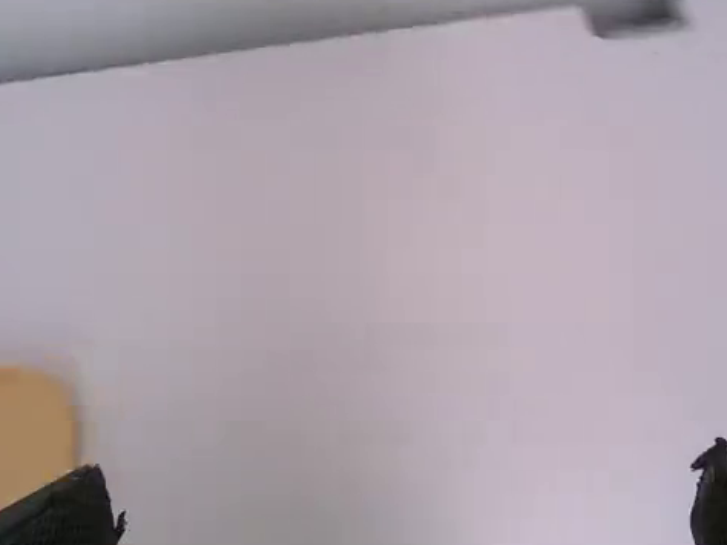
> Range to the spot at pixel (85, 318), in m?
Roughly 0.307 meters.
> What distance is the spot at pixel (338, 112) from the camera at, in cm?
Roughly 35.3 centimeters.
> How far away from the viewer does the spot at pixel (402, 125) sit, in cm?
Roughly 34.9 centimeters.
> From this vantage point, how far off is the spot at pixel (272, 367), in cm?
Roughly 29.5 centimeters.
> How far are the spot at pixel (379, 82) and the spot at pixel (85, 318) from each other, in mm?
Roughly 210 millimeters.
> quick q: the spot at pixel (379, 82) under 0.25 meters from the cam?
No.
